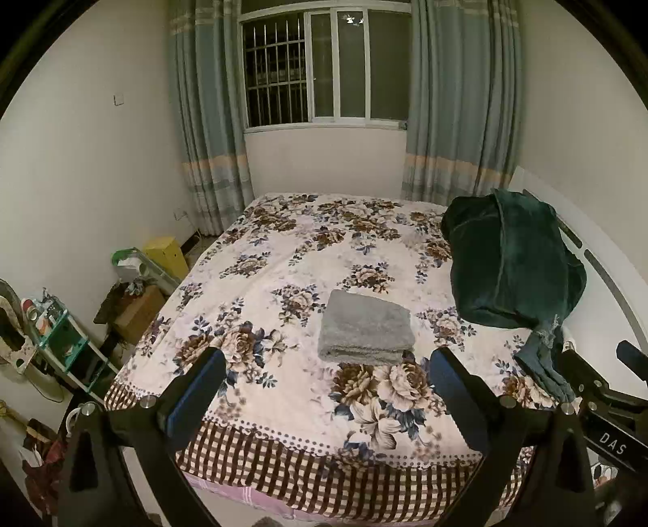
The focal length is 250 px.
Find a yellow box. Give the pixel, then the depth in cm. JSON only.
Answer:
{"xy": [166, 256], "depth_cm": 150.5}

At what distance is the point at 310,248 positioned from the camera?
3.864ft

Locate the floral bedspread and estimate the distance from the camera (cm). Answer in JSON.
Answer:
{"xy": [308, 239], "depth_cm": 123.1}

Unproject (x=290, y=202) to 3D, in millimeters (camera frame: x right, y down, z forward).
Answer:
(-238, -479, 1592)

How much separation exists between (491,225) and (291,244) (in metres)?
0.950

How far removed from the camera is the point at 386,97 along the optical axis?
56.63 inches

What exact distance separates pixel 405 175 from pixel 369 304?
1245 mm

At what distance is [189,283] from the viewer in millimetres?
1033

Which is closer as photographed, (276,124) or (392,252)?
(392,252)

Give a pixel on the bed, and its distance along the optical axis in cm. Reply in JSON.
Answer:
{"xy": [283, 465], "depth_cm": 48.2}

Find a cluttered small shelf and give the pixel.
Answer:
(64,345)

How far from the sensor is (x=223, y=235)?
1.336m

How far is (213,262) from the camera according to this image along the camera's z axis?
1138mm

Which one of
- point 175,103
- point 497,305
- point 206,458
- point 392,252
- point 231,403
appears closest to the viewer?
point 206,458

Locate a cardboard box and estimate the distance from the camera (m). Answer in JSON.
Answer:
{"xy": [137, 309], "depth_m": 1.222}

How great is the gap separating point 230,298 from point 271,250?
347 millimetres

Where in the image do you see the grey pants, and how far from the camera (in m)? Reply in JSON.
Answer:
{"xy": [365, 327], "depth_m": 0.734}

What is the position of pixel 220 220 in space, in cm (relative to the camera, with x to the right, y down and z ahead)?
(-98.5, -49.6, 210.7)

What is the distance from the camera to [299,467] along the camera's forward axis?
1.577 ft

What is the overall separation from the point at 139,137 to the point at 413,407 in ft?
7.397

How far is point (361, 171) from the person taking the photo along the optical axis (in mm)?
1746

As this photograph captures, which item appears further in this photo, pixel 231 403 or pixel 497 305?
pixel 497 305

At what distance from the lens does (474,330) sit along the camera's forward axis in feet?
2.587
